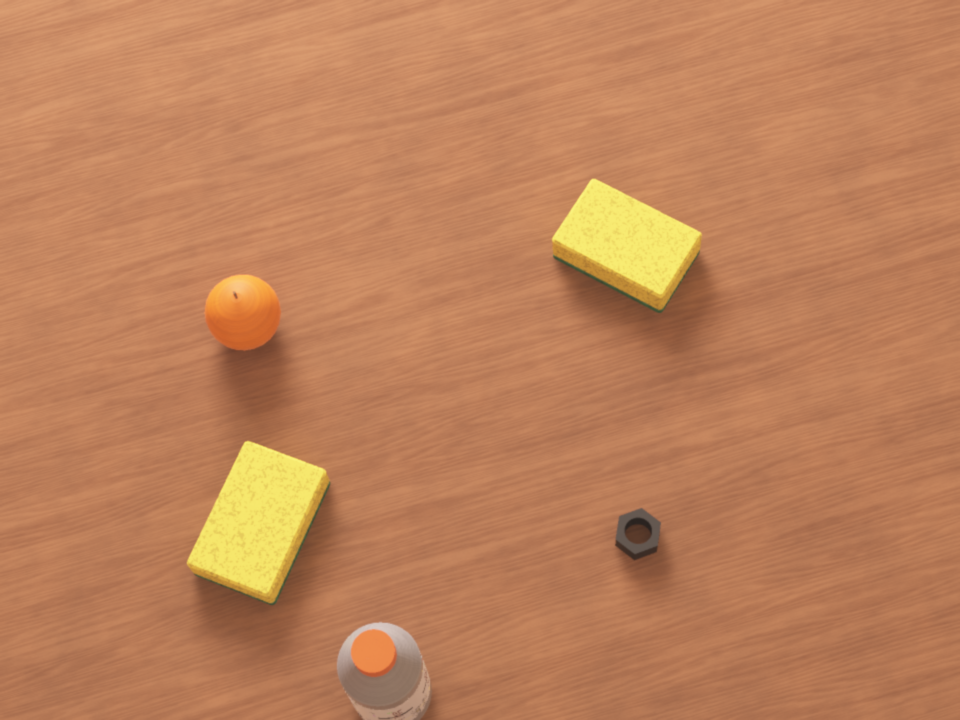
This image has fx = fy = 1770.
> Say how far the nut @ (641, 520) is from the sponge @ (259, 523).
1.0 ft
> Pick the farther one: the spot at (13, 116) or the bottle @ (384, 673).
the spot at (13, 116)
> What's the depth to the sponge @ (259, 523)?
4.4 ft
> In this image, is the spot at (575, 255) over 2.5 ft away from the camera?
yes
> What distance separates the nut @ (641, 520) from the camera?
4.4 ft
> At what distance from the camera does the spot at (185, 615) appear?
4.4 ft
